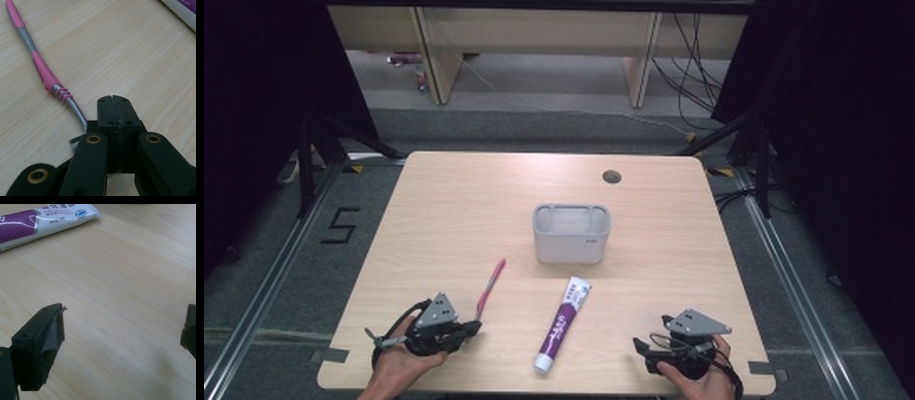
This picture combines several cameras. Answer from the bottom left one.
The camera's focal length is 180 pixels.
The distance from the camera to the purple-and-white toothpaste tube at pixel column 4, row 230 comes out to 0.17 m.
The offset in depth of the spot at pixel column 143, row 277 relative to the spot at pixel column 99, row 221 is -0.05 m.
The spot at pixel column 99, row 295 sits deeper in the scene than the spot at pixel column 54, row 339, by 0.07 m.
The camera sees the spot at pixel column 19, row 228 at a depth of 0.18 m.
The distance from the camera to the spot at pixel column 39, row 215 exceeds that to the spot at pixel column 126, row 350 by 0.06 m.
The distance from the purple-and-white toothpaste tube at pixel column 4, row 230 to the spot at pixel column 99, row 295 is 0.11 m.
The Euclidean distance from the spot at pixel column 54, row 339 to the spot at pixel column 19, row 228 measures 0.14 m.
